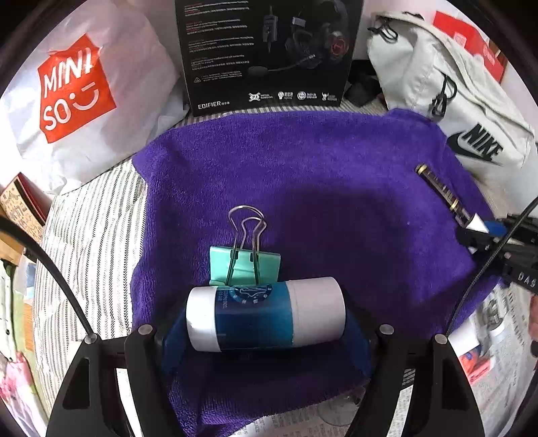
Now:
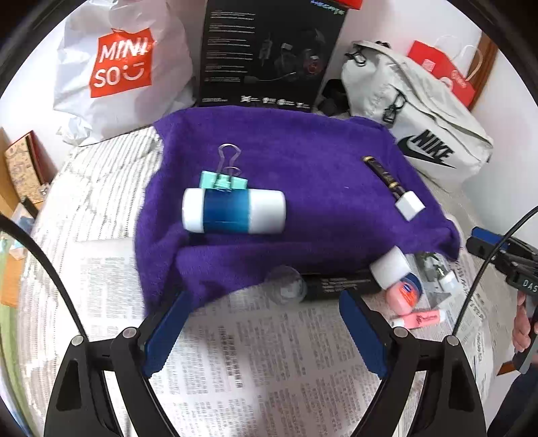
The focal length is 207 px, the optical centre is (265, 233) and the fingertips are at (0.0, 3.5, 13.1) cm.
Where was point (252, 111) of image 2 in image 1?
[265, 118]
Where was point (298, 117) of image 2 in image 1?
[329, 119]
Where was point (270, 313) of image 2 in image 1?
[310, 426]
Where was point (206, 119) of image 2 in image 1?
[205, 140]
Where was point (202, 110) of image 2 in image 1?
[196, 128]
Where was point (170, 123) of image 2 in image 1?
[152, 159]
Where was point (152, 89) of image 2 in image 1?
[121, 112]
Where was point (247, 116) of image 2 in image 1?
[260, 127]
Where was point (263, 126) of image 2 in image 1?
[284, 138]
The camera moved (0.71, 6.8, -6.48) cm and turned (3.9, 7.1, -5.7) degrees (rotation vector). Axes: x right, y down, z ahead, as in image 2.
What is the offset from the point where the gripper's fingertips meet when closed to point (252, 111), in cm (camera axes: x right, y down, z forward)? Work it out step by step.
Same point in image 1: (265, 118)
Lens distortion: too large to triangulate
Estimated depth ≈ 23.6 cm
Right of the camera ≈ -1.8 cm
Down from the camera ≈ -15.9 cm
From the fingertips = (right, down, depth) − fingertips = (-1.8, -15.9, 23.6) − (0.0, 3.5, 13.1) = (-1.8, -19.4, 10.5) cm
Between the fingers? no
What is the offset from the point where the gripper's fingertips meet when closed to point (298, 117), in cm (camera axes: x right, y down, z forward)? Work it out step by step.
Same point in image 1: (329, 119)
Lens distortion: too large to triangulate
Estimated depth ≈ 25.3 cm
Right of the camera ≈ 4.6 cm
Down from the camera ≈ -16.2 cm
From the fingertips = (right, down, depth) − fingertips = (4.6, -16.2, 25.3) − (0.0, 3.5, 13.1) = (4.6, -19.7, 12.2) cm
Between the fingers? no
